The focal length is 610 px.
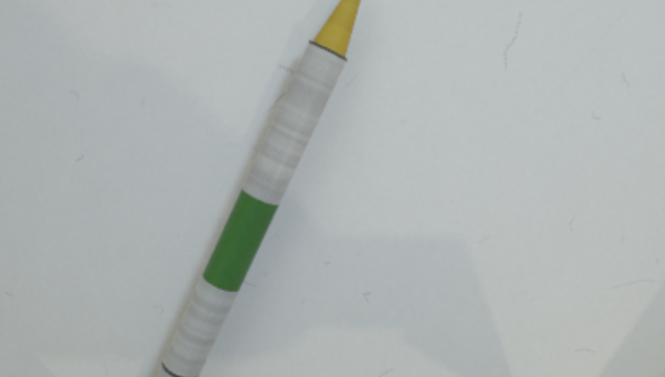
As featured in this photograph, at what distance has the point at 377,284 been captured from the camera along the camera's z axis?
136mm

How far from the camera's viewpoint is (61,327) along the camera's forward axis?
13.9cm

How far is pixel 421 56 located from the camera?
128 millimetres

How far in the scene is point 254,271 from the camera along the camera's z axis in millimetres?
136

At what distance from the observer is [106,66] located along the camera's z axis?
0.426 ft

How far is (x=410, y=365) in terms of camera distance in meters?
0.14

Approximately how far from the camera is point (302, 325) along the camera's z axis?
0.14m

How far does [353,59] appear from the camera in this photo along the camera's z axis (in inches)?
5.06

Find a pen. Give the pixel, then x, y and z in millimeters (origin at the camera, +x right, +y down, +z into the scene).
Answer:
(247, 224), at (-17, 8, 126)

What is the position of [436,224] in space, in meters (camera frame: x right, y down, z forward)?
(0.023, 0.008, 0.134)

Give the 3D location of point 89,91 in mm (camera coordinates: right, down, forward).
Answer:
(-51, -20, 131)
